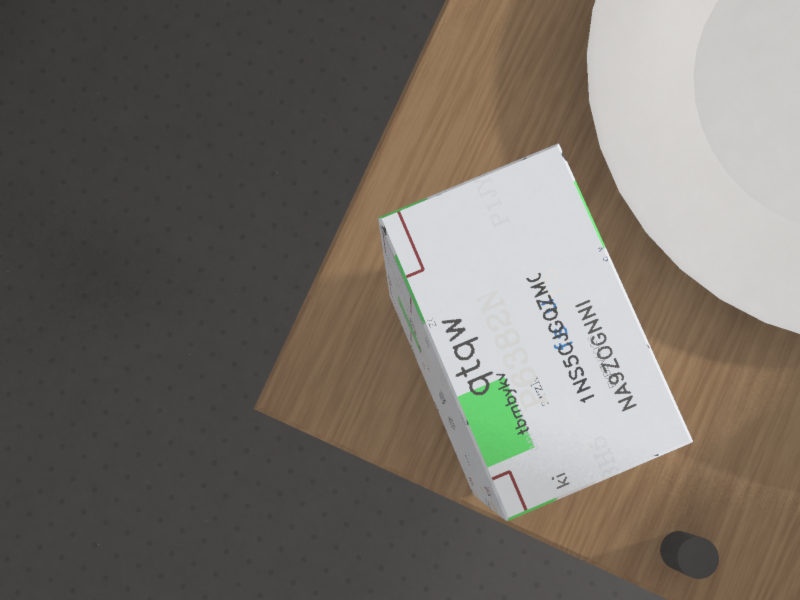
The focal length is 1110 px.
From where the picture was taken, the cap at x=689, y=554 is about 43.2 centimetres away.
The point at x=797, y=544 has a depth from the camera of 46.2 centimetres.
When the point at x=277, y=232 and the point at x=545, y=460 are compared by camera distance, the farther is the point at x=277, y=232.
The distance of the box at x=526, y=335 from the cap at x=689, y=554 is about 17.2 centimetres.
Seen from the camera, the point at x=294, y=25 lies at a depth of 130.8 centimetres.
